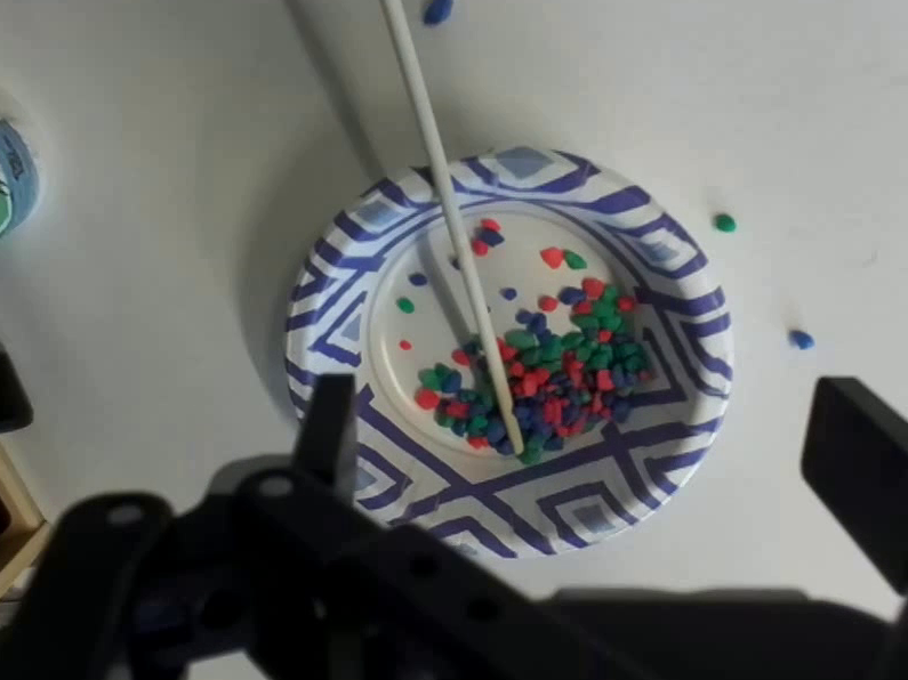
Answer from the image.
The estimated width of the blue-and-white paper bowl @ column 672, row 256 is 14.9 cm.
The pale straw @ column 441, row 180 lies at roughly 25.4 cm from the camera.
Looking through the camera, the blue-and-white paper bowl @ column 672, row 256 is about 25.9 cm away.
